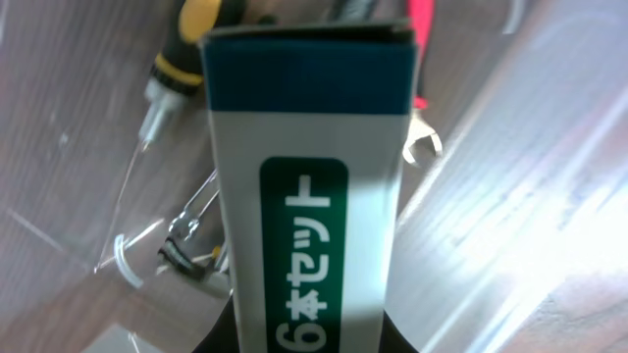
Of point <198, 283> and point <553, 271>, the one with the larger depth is point <198, 283>.
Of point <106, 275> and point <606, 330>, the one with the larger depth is point <106, 275>.
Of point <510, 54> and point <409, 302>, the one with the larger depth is point <409, 302>.
